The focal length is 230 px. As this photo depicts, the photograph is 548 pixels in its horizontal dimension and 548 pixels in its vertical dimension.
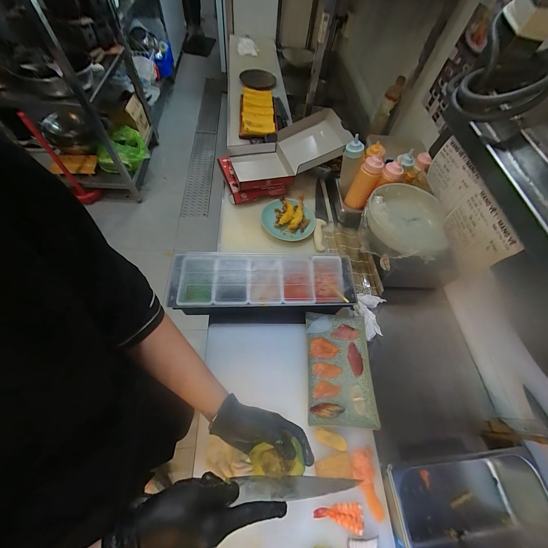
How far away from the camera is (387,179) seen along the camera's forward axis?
738mm

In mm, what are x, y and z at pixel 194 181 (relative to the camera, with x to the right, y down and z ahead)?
(-686, -803, 2021)

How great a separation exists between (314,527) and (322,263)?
561 millimetres

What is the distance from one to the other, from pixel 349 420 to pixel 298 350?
190 mm

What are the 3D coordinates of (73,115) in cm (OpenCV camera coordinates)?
(-142.4, -112.3, 165.6)

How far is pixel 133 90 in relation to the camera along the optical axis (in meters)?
1.825

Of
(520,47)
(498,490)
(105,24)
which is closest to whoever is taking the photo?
(520,47)

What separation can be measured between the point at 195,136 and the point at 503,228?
2772 millimetres

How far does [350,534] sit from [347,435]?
0.520ft

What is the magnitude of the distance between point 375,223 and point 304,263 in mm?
220

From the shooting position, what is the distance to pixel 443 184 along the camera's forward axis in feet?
0.938

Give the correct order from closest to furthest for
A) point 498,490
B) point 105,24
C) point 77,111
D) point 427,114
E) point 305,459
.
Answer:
point 305,459
point 498,490
point 427,114
point 105,24
point 77,111

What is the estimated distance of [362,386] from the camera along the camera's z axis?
576 mm

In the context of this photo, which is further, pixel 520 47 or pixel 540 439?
pixel 540 439

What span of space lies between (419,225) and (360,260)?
7.61 inches

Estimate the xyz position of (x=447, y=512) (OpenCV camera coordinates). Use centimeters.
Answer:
(37.7, 51.7, 50.6)

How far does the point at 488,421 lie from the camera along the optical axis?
1.999 ft

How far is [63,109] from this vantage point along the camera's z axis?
161.4cm

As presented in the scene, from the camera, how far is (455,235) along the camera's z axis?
26.9cm

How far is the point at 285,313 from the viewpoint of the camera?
0.649 m

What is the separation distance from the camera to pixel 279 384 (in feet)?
1.868

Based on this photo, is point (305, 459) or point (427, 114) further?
point (427, 114)

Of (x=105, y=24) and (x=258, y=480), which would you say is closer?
(x=258, y=480)
